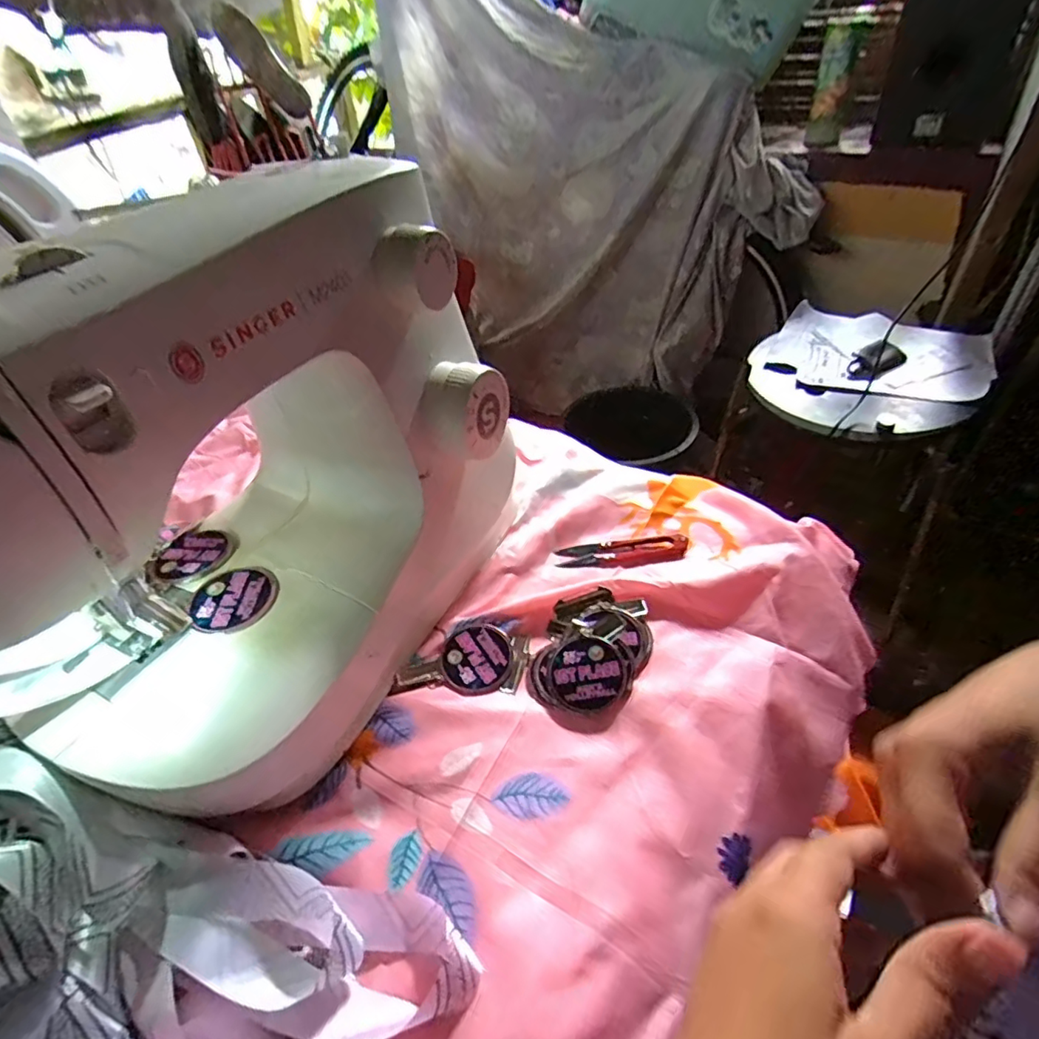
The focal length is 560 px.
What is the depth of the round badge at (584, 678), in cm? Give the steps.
Edges: (547, 673), (631, 673)
Actual span ≈ 5.5 cm
Span in pixels = 631 − 547 = 84 px
Depth = focal length × actual span / span in pixels = 560 × 5.5 / 84 = 36.7 cm
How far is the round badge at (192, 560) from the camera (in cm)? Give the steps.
Edges: (151, 581), (230, 533)
Actual span ≈ 6.1 cm
Span in pixels = √((230 − 151)² + (581 − 533)²) = 92 px
Depth = focal length × actual span / span in pixels = 560 × 6.1 / 92 = 37.1 cm
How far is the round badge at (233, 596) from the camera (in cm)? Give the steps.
Edges: (189, 616), (279, 586)
Actual span ≈ 5.8 cm
Span in pixels = √((279 − 189)² + (616 − 586)²) = 95 px
Depth = focal length × actual span / span in pixels = 560 × 5.8 / 95 = 34.2 cm
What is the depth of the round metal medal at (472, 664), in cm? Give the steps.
Edges: (439, 659), (514, 659)
Actual span ≈ 5.2 cm
Span in pixels = 514 − 439 = 75 px
Depth = focal length × actual span / span in pixels = 560 × 5.2 / 75 = 38.8 cm
